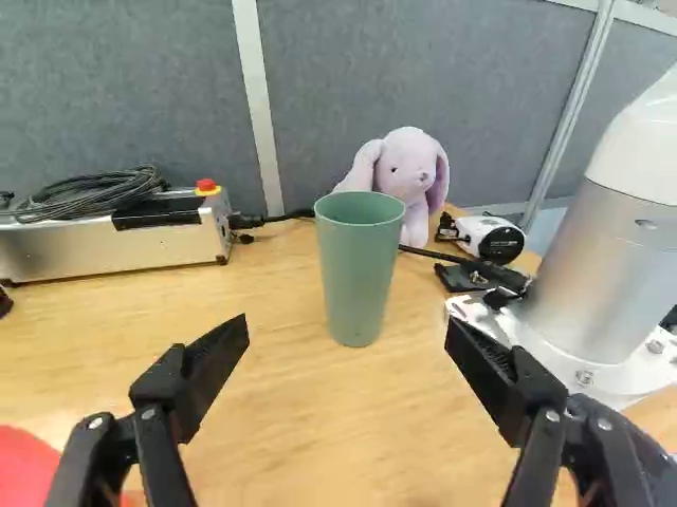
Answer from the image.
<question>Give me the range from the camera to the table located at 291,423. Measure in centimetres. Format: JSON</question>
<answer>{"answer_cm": 24}</answer>
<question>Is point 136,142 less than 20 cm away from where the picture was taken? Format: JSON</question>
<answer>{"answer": false}</answer>
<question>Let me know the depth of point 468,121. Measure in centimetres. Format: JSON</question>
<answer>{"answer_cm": 66}</answer>
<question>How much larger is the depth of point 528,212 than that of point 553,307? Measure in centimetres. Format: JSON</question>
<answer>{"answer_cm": 59}</answer>
